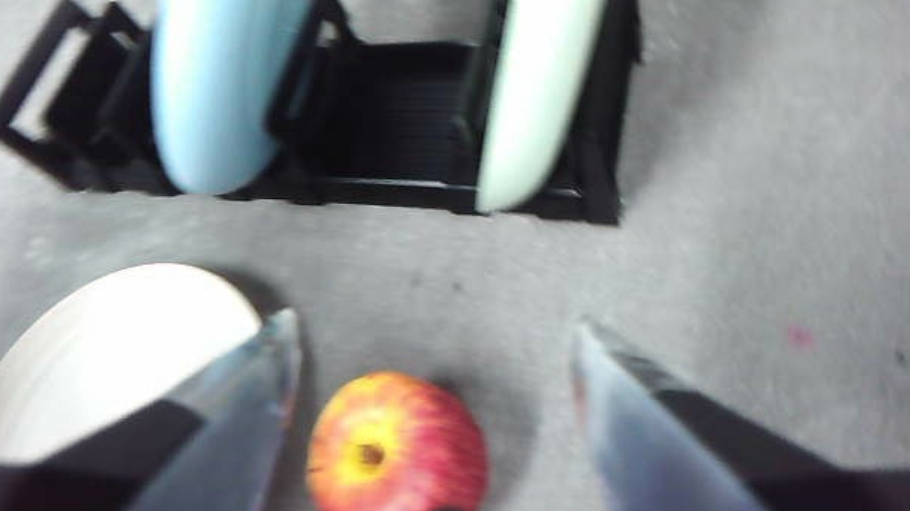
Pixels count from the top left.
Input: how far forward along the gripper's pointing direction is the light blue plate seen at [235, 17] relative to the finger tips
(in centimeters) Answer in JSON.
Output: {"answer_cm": 18.3}
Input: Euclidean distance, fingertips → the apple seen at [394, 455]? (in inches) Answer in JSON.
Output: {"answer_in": 5.8}
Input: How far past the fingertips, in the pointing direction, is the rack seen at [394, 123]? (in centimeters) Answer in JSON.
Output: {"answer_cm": 30.2}
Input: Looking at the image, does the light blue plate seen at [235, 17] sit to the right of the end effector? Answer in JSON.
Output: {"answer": false}
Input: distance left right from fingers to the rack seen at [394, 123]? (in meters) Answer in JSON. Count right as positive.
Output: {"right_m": -0.024}
